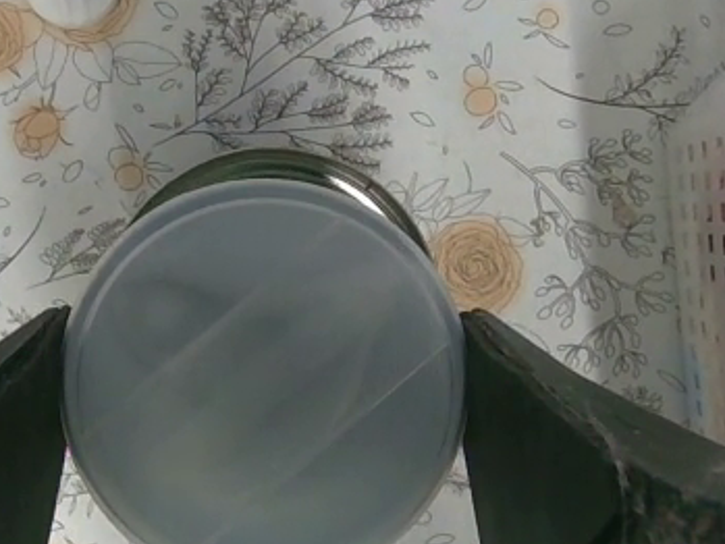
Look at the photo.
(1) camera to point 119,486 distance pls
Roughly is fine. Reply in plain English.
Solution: The estimated depth of point 119,486 from the camera is 14 centimetres.
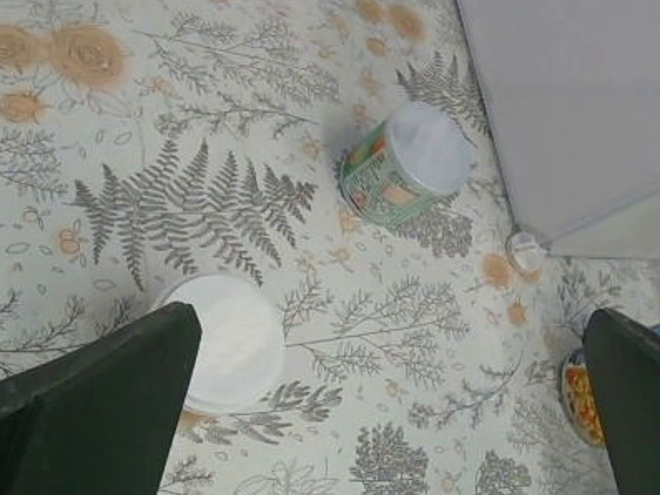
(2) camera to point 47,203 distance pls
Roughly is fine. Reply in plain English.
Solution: The estimated depth of point 47,203 from the camera is 36 centimetres.
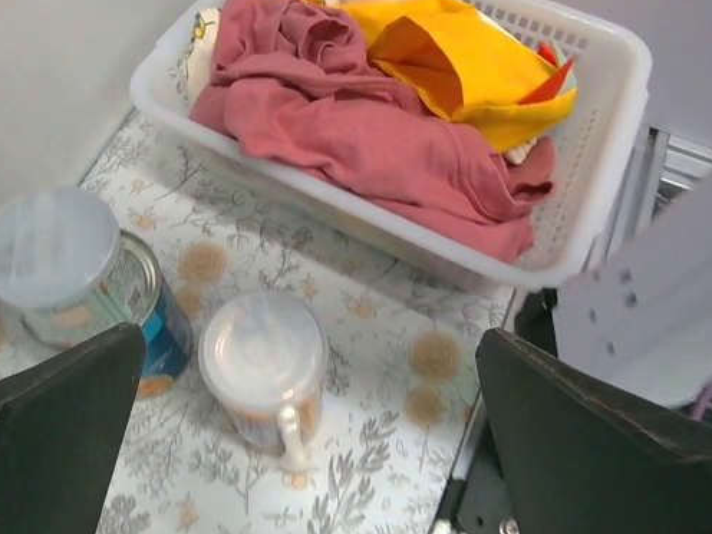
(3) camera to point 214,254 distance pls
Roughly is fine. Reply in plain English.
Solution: The estimated depth of point 214,254 from the camera is 46 centimetres.
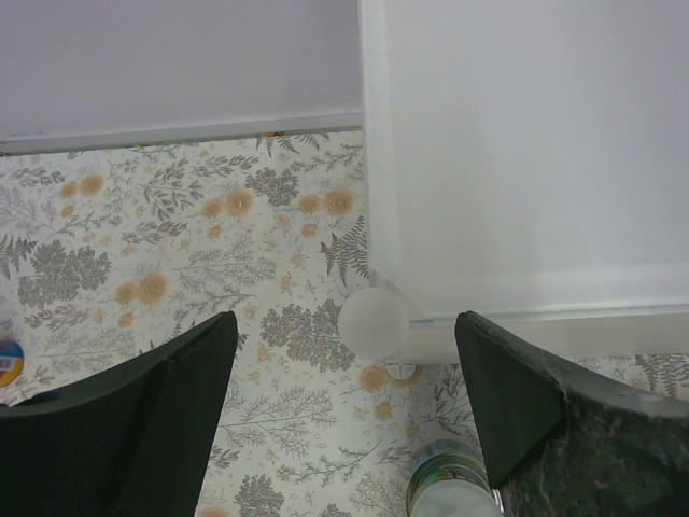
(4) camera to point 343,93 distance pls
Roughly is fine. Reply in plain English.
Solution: The estimated depth of point 343,93 from the camera is 59 centimetres.
